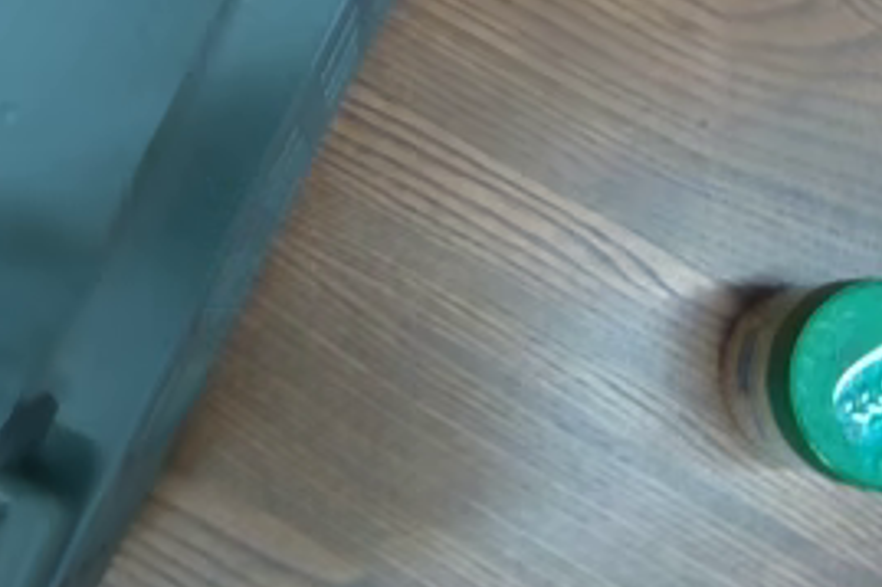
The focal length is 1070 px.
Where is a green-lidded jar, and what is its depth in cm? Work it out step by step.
Position in the image: (857, 355)
Edge pixels: (863, 280), (863, 486)
Span in the image = 486 - 280 = 206 px
Actual span ~ 6.2 cm
Distance = focal length * actual span / span in the image = 1070 * 6.2 / 206 = 32.2 cm
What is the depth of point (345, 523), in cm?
40.3
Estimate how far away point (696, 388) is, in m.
0.408
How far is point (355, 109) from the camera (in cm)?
43.1
